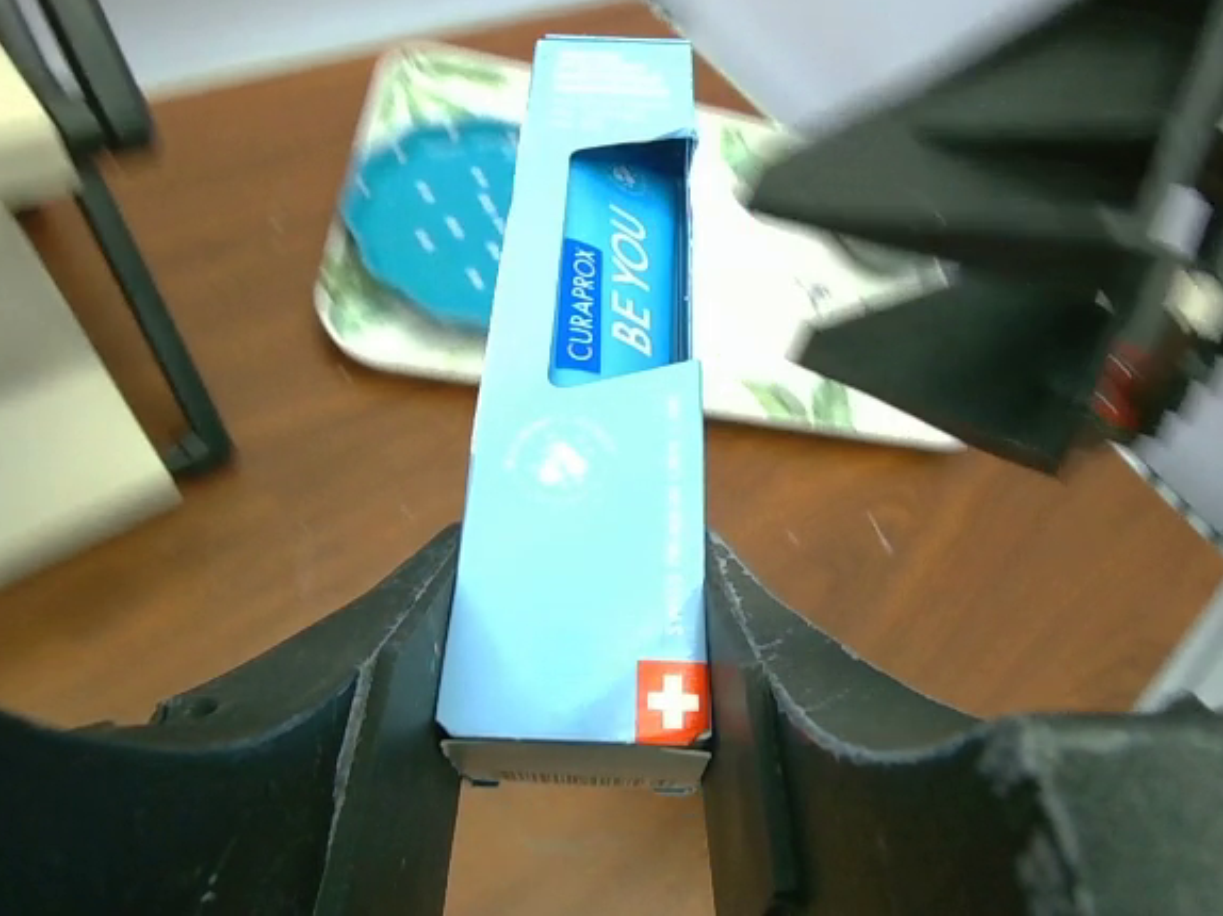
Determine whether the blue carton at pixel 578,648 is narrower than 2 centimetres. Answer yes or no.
No.
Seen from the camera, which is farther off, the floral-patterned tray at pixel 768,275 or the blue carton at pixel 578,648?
floral-patterned tray
